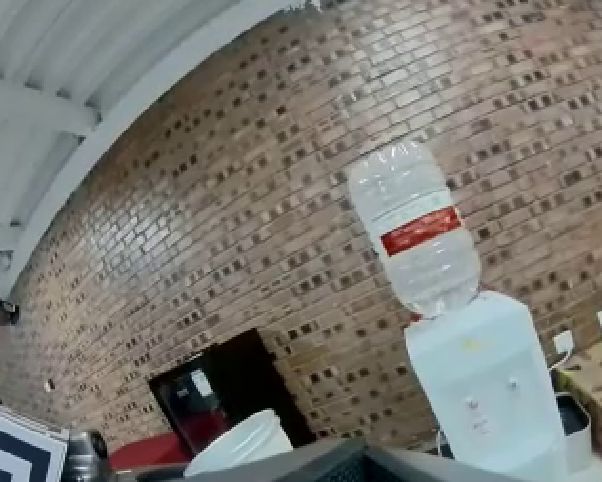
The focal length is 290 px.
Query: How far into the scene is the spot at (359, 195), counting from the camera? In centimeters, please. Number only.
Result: 69
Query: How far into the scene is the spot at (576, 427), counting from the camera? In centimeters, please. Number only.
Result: 58
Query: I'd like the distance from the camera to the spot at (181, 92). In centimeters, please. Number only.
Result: 152
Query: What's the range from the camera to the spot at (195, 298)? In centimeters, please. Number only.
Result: 147
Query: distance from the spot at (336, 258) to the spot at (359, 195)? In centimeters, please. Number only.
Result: 54
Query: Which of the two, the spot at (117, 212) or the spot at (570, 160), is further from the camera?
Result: spot at (117, 212)
